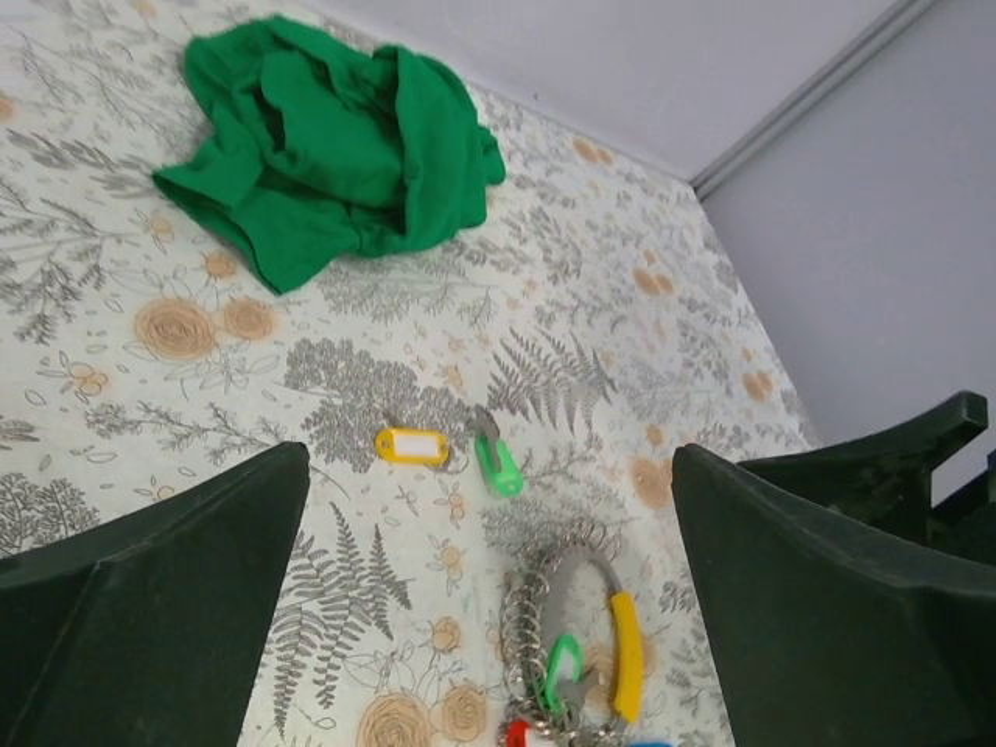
how far sideways is the green cloth at x=340, y=151 from the tool tip
Report lengths in cm. A rough figure will do.
Answer: left by 10
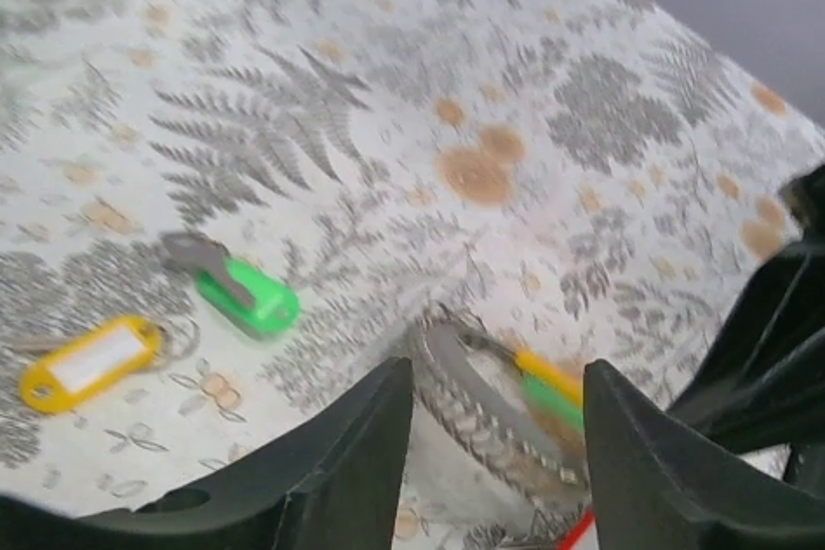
how far sideways is the green tag at x=275, y=308 from the tool tip
Report lengths in cm. A rough figure will do.
Answer: left by 9
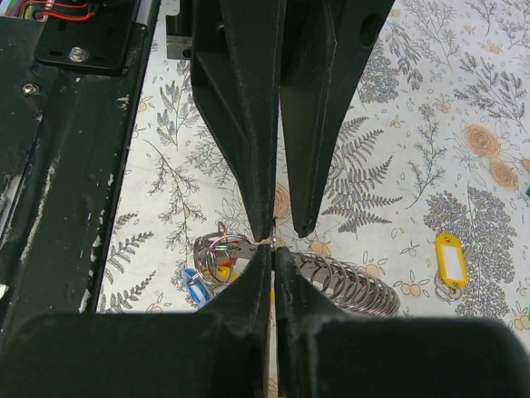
how far sideways is the yellow-tagged key at x=448, y=248 from the tool tip
Report lengths in cm. A rough figure will do.
Answer: right by 14
